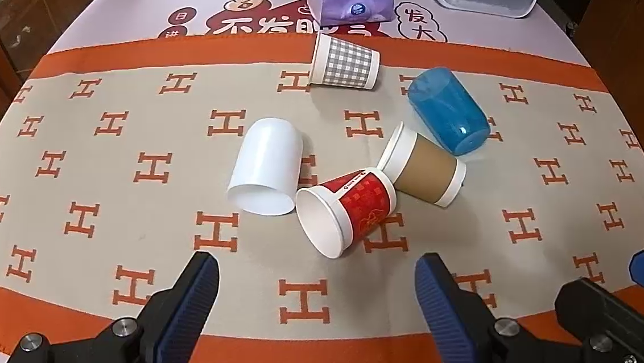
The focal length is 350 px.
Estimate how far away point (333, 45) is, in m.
0.443
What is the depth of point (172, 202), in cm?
37.5
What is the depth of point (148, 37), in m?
0.565
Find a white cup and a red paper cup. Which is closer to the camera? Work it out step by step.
White cup: at (265, 172), depth ~ 33.5 cm
Red paper cup: at (338, 211), depth ~ 30.2 cm
Compare the depths: 30.2 < 33.5
Closer to the camera: red paper cup
